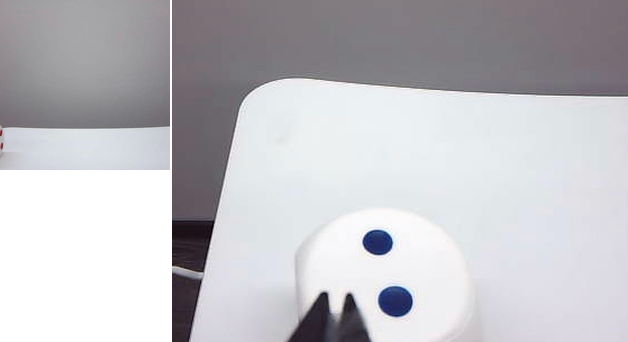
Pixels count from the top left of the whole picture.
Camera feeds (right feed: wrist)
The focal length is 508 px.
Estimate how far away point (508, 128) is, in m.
0.449
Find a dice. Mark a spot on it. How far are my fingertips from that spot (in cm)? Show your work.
Where the fingertips would meet: pixel (333, 312), depth ≈ 9.5 cm
Dice: pixel (425, 269), depth ≈ 23.3 cm
Forward = object depth - fingertip depth = 23.3 - 9.5 = 13.8 cm
Right of the fingertips ≈ 2.8 cm
Down from the fingertips ≈ 3.6 cm
Total distance = √(forward² + right² + down²) = √(13.8² + 2.8² + 3.6²) = 14.5 cm
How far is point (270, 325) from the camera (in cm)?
29.1
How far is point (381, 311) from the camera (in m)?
0.214
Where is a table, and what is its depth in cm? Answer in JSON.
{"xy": [554, 197], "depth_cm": 38.8}
